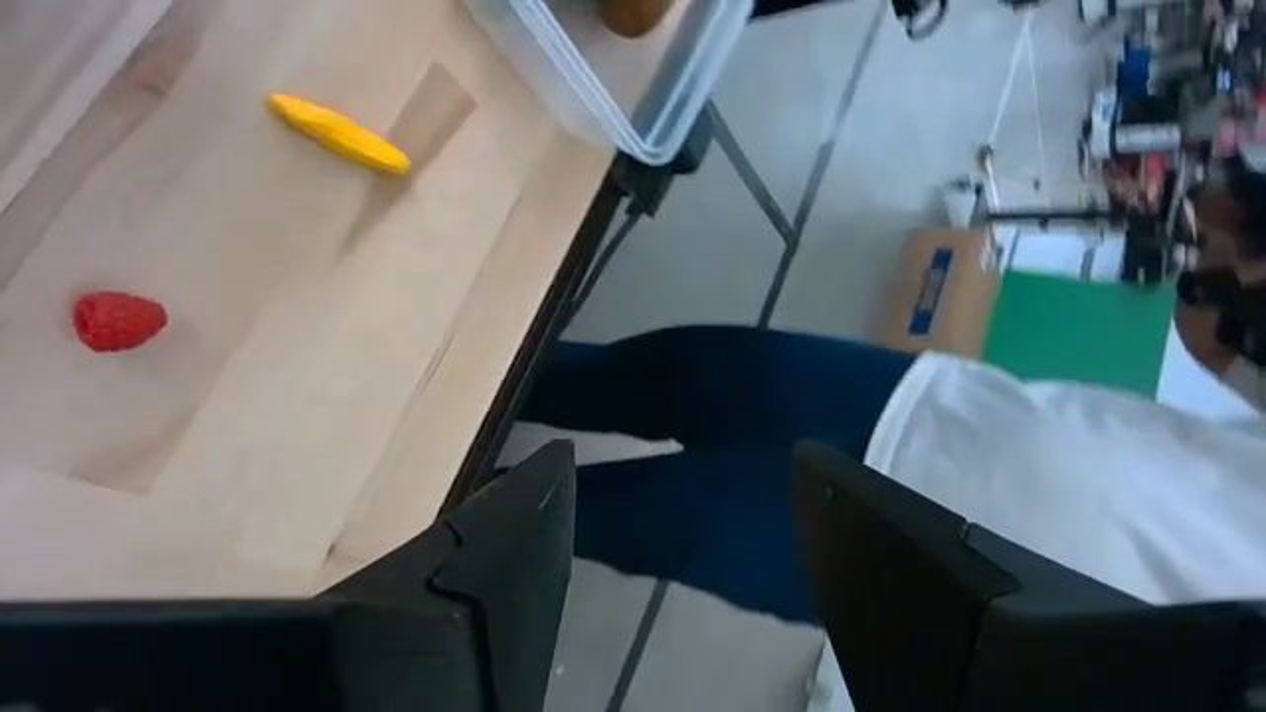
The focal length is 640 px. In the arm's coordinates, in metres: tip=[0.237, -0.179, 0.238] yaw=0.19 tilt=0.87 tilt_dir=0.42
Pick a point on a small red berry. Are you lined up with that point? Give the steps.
Small red berry: pixel (121, 319)
Going straight down, the gripper lands at: (216, 340)
Gap right in the image ≈ -0.034 m
Gap up in the image ≈ 0.014 m
Image right, in the arm's axes = (cos(yaw), sin(yaw)) = (cos(0.19), sin(0.19)) = (0.982, 0.189)
Image up, in the arm's axes = (-sin(yaw), cos(yaw)) = (-0.189, 0.982)
Move = gap right * image right + gap up * image up = -0.034 * (0.982, 0.189) + 0.014 * (-0.189, 0.982) = (-0.036, 0.007) m
Goal = tip + move = (0.237, -0.179) + (-0.036, 0.007) = (0.201, -0.172) m
Distance to move = sqrt((-0.036)^2 + 0.007^2) = 0.037 m
Lined up (within 0.02 m)? 0.037 >= 0.02, so no
